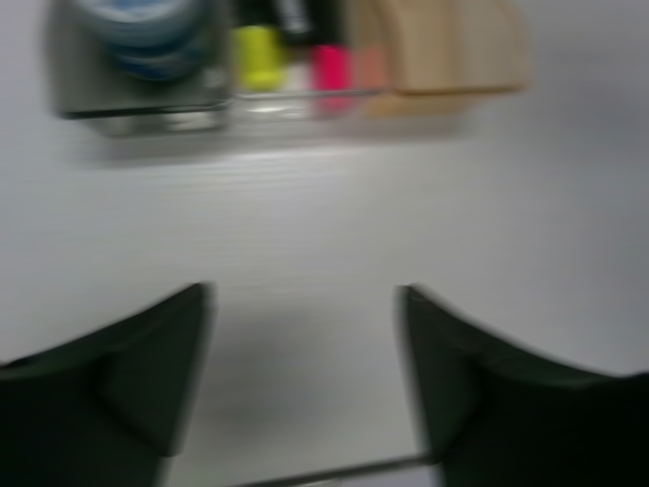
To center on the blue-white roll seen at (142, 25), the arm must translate left.
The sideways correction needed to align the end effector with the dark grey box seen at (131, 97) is 0.11 metres left.
